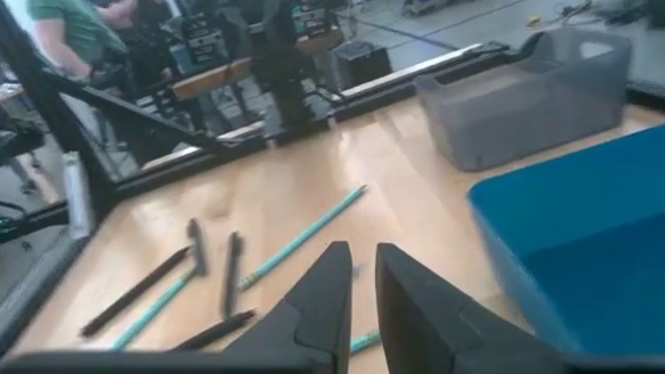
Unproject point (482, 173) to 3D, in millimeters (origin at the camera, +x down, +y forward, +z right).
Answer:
(-14, 448, 154)

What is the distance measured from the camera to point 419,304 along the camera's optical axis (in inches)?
2.94

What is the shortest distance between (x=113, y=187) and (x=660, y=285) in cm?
76.6

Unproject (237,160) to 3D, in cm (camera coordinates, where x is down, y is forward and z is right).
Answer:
(-4.6, 75.2, -16.6)

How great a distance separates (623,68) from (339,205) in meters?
0.31

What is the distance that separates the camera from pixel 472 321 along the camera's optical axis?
67mm

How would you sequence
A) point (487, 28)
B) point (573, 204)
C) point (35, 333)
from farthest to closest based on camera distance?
point (487, 28), point (35, 333), point (573, 204)

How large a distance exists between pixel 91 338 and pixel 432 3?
5.55m

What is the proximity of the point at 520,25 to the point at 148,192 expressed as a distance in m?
4.01

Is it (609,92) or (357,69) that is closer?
(609,92)

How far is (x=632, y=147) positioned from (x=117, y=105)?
0.69 meters

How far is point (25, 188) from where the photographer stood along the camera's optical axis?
13.470ft

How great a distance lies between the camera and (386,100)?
2.453 feet

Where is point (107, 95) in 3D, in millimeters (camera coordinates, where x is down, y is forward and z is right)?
(-148, 692, -364)

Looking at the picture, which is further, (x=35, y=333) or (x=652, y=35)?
(x=652, y=35)

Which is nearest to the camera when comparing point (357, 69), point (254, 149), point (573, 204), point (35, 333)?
point (573, 204)

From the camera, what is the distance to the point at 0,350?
1.442 ft

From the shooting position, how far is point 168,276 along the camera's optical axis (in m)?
0.47

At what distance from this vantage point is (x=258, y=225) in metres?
0.51

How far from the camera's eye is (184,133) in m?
0.72

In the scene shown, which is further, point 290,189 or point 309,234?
point 290,189

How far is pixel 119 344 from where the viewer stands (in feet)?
1.26

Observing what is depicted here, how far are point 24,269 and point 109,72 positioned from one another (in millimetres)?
1616
